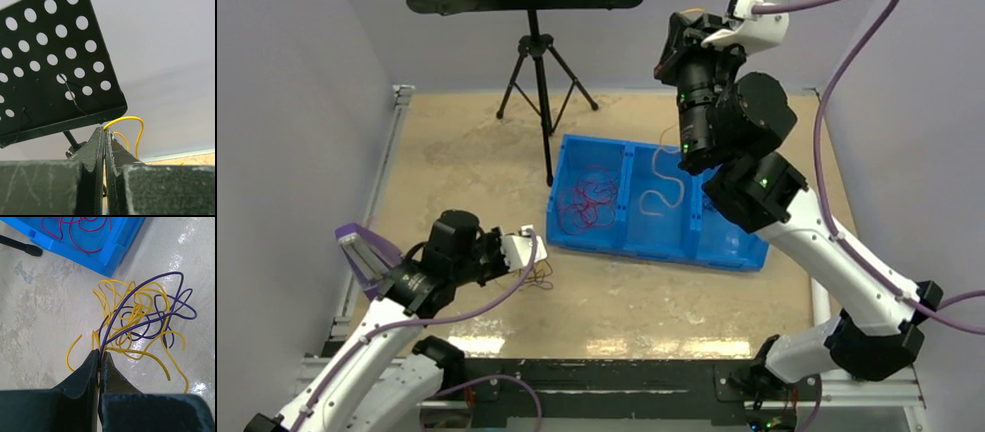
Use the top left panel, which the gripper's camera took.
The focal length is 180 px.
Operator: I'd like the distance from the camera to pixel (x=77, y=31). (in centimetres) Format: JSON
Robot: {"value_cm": 33}
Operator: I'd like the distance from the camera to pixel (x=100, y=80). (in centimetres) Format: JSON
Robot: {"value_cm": 37}
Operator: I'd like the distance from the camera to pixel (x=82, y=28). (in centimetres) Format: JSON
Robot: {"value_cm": 32}
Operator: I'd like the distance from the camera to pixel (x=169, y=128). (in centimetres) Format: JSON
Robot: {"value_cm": 71}
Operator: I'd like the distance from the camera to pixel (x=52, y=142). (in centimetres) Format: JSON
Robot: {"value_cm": 85}
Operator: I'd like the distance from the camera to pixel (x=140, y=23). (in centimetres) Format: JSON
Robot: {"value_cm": 51}
